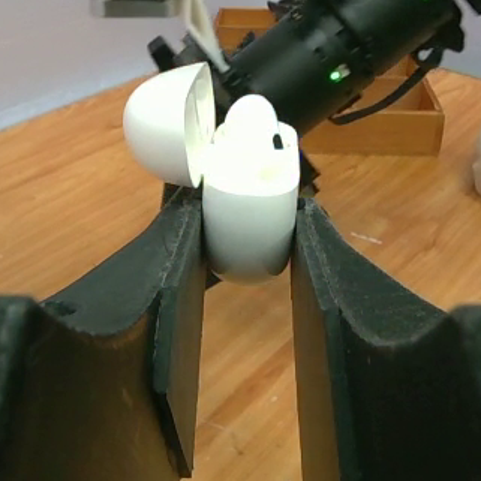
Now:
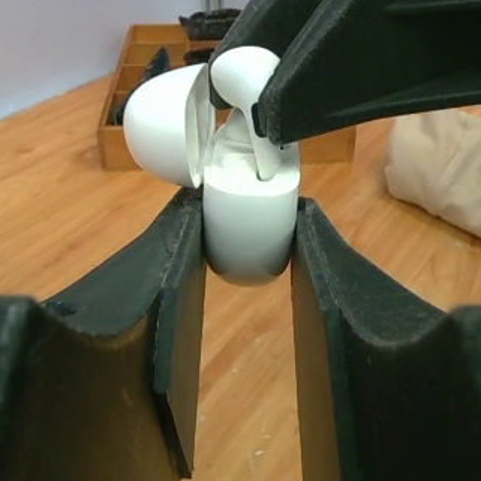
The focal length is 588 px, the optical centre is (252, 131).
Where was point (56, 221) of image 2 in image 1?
[141, 195]
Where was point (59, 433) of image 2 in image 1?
on the gripper
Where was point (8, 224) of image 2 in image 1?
[96, 195]
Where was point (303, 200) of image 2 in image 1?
on the gripper
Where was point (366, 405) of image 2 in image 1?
on the gripper
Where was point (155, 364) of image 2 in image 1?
on the gripper
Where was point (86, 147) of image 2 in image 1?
hidden
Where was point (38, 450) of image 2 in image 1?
on the gripper
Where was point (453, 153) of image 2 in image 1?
out of view
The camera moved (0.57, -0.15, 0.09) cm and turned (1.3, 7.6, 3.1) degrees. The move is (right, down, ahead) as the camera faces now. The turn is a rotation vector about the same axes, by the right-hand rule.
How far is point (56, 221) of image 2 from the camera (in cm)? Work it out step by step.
Same point in image 1: (141, 195)
Lens distortion: small
Corrected for the turn = (141, 195) rotated by (-1.3, -7.6, -3.1) degrees = (61, 219)
Disparity in x = 61 - 56 = 5 px, too small to triangulate
Depth ≈ 52.4 cm
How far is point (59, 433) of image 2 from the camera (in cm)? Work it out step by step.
Same point in image 1: it moves with the camera, so can't triangulate
Depth ≈ 4.5 cm
